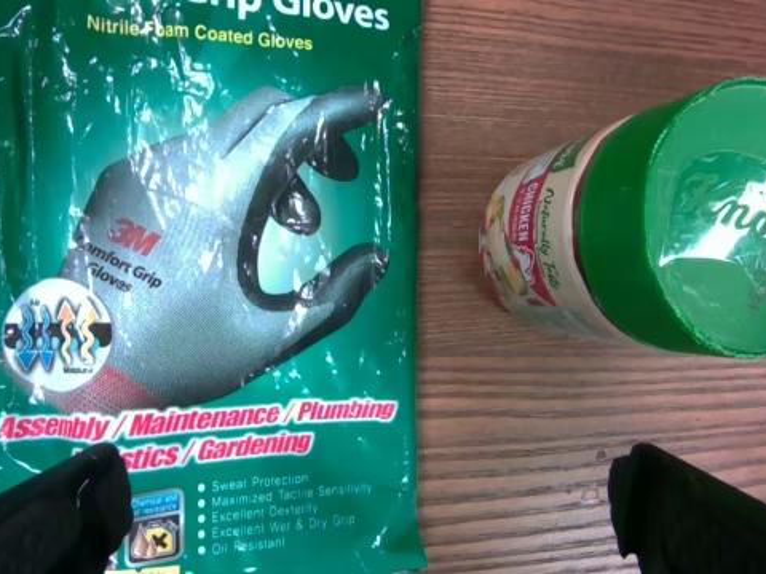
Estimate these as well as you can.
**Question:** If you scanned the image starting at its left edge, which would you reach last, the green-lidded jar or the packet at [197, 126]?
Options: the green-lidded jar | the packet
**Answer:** the green-lidded jar

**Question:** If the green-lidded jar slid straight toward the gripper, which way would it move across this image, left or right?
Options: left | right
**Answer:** left

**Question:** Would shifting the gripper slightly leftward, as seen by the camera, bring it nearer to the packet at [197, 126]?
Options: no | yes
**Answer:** yes

